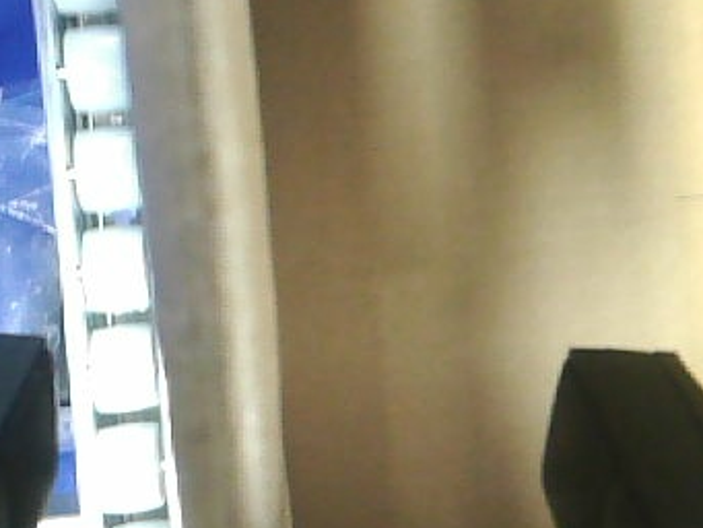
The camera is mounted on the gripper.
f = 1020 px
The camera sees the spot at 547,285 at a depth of 325 mm.
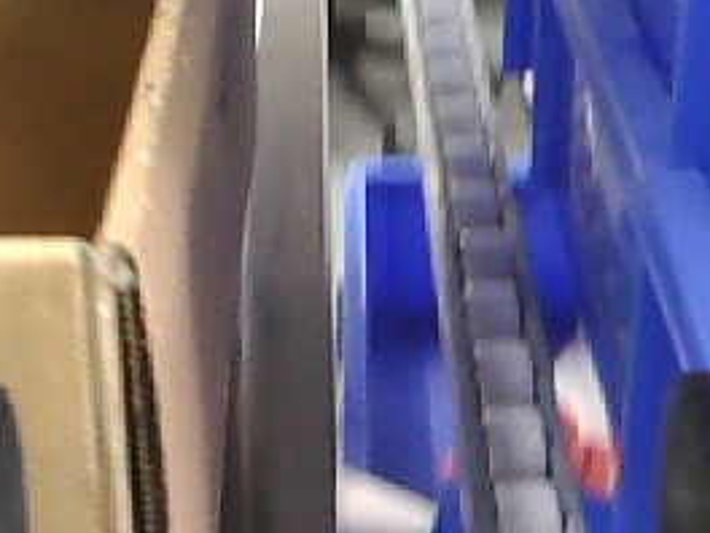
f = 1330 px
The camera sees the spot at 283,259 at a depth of 541 mm.
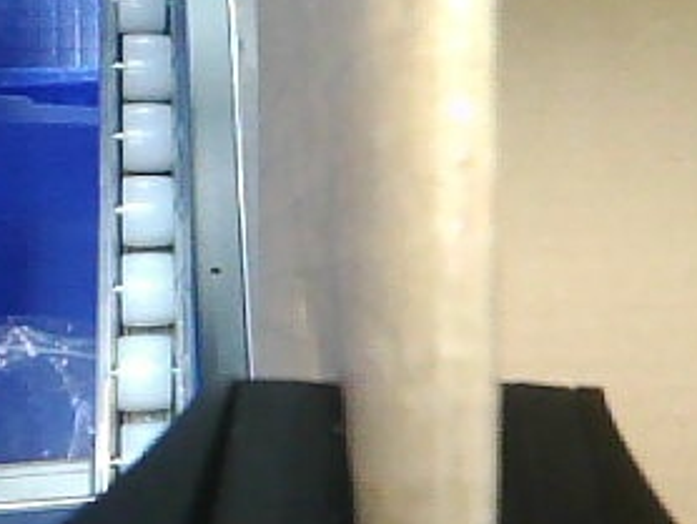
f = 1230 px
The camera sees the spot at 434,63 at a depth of 88 mm.
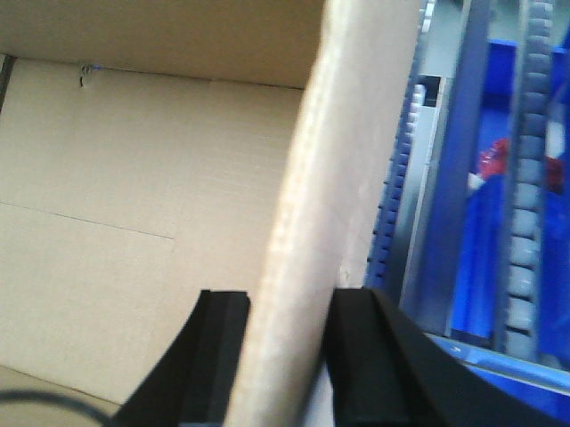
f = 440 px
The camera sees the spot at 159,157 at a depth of 351 mm.
